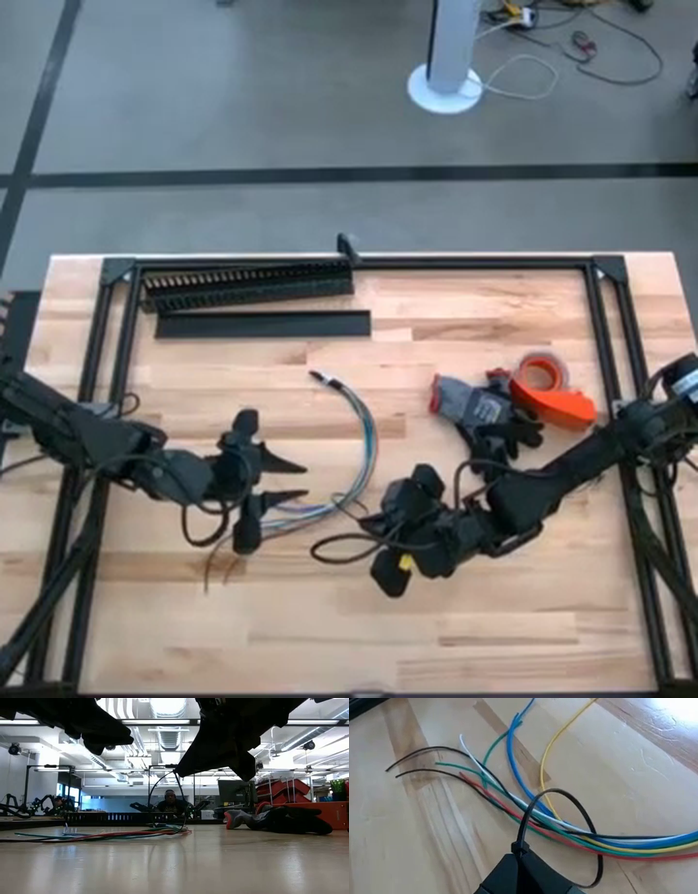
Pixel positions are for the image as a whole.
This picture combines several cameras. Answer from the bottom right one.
the black ziptie located at x=559, y=821 left/right from fingers: right: 38 mm
the black ziptie located at x=559, y=821 ahead of fingertips along the tool axis: 101 mm
